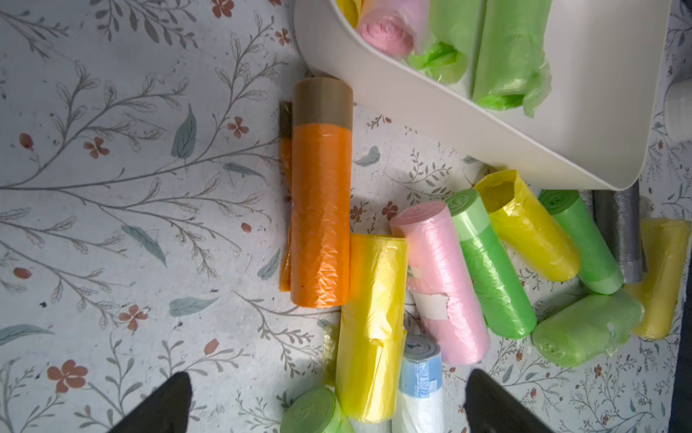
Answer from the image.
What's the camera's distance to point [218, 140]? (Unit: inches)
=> 7.6 inches or so.
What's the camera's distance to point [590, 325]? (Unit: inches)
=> 12.9 inches or so.
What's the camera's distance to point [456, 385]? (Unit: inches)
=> 11.7 inches or so.
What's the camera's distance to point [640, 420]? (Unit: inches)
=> 18.7 inches or so.
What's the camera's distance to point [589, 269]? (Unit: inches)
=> 14.0 inches or so.
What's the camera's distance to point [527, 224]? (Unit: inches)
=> 10.8 inches or so.
